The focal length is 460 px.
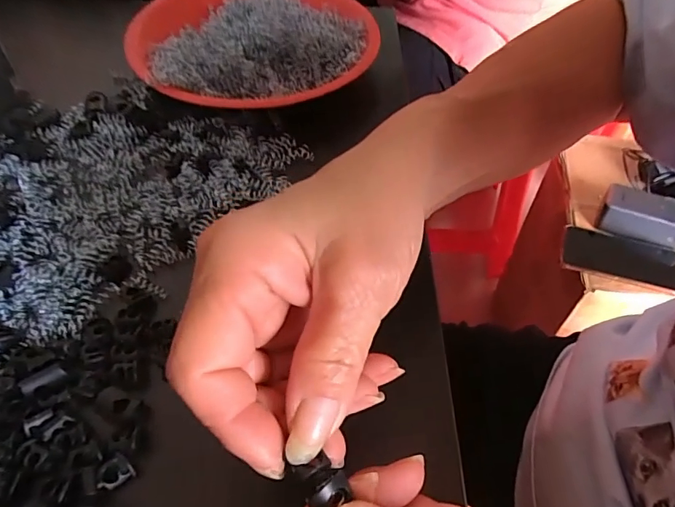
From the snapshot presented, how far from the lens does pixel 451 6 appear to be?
2.524ft

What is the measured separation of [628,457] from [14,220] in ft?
1.288

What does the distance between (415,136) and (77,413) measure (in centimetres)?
20.3

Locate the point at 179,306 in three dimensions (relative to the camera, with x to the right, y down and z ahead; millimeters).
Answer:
(-88, 31, 274)

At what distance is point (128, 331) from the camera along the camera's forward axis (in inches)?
10.04

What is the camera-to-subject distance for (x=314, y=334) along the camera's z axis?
15.1 centimetres

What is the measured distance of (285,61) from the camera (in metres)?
0.379

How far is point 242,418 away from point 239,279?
4.3 cm

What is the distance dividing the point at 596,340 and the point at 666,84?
192 millimetres

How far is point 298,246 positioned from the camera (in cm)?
15.3

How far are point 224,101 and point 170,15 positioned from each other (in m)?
0.148

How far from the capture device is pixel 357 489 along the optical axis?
0.506ft

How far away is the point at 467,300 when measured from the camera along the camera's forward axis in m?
1.191

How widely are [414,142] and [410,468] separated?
13.4cm

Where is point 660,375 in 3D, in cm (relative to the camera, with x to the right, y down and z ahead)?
(19.7, 7.4, 25.6)

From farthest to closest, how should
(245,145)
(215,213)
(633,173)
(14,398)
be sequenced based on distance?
(633,173), (245,145), (215,213), (14,398)

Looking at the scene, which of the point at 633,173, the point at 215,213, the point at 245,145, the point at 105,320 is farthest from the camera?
the point at 633,173

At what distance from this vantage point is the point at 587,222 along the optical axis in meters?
0.642

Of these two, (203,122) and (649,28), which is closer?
(649,28)

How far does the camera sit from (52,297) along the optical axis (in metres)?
0.274

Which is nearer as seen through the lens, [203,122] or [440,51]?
[203,122]

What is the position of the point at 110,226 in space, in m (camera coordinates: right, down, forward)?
(-0.136, -0.015, 0.305)

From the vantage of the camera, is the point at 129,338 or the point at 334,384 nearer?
the point at 334,384
